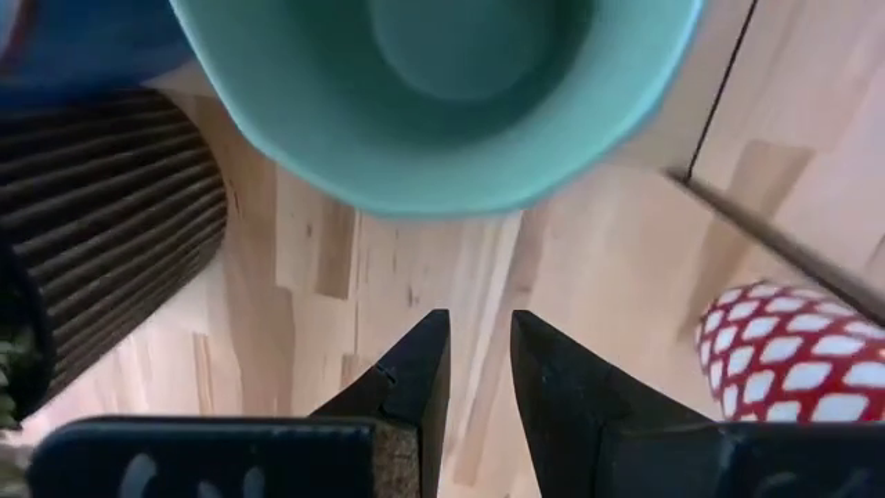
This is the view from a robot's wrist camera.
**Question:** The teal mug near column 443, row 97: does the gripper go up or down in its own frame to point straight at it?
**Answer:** Move up.

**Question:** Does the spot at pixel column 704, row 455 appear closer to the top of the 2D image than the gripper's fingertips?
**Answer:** No.

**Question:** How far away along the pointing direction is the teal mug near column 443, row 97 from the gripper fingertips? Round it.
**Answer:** 8 cm.

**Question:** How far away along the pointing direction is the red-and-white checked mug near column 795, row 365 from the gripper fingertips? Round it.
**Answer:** 5 cm.

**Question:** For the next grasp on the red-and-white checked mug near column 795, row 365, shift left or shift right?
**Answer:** Right, no doubt.

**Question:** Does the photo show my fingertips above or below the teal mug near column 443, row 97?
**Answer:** The fingertips appear below the teal mug near column 443, row 97 in the photo.

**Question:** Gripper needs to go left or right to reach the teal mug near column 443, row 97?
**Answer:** Easy: left.

